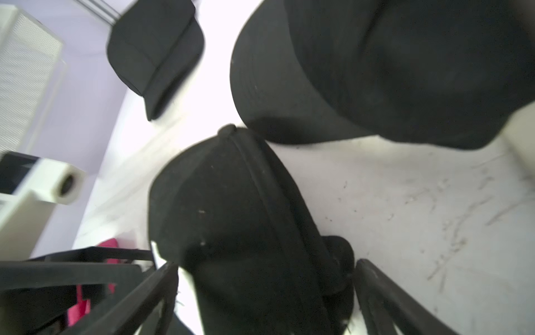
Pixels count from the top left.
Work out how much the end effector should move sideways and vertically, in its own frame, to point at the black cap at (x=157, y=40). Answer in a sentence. To line the gripper up with the black cap at (x=157, y=40) in its own frame, it should move 18.4 cm left and 12.0 cm up.
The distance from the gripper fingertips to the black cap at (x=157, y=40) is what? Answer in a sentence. From the end effector fingertips to the black cap at (x=157, y=40) it is 37.7 cm.
